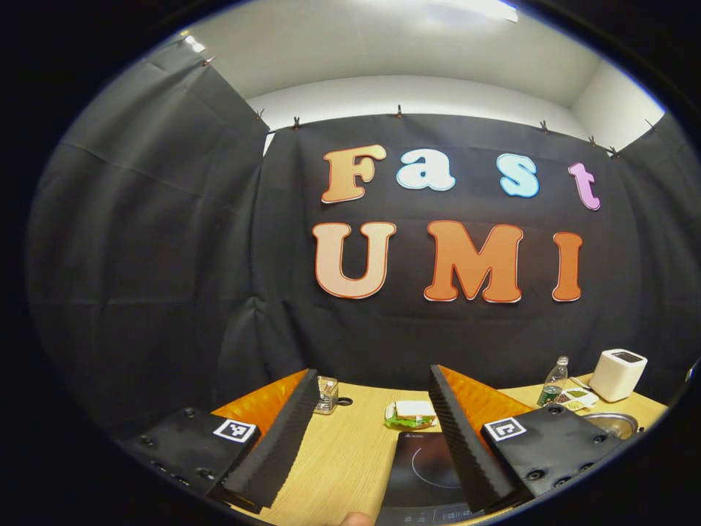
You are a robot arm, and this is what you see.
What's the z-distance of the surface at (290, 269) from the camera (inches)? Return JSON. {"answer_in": 36.9}
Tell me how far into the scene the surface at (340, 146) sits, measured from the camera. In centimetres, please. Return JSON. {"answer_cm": 94.6}
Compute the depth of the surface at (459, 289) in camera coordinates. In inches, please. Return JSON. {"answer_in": 27.9}
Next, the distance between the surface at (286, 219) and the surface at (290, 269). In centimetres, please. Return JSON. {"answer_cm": 24.4}
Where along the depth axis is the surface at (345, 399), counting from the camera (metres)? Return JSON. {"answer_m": 0.585}
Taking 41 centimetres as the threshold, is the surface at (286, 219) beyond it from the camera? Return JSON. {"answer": true}
